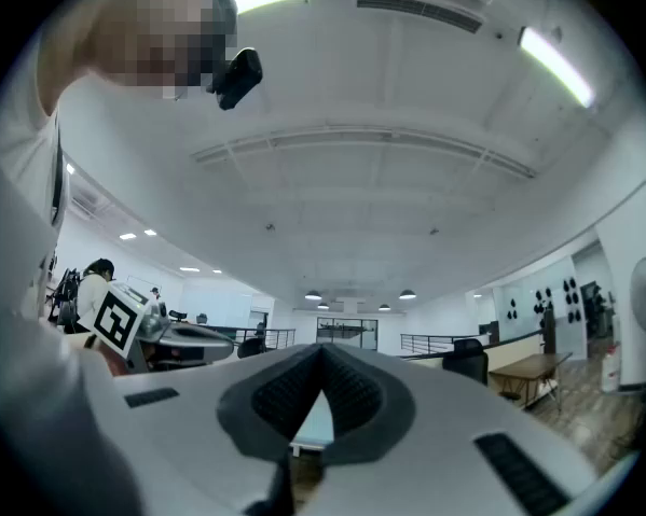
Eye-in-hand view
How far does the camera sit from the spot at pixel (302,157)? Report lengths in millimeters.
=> 2225 mm
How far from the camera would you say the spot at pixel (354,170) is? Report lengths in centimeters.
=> 241.4 cm
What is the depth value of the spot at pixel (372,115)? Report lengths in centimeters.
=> 147.6 cm
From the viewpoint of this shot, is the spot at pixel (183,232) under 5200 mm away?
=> yes
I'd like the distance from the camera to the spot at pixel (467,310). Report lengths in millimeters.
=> 3451 mm
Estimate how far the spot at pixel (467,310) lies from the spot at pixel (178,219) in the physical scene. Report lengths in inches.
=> 260.4 in
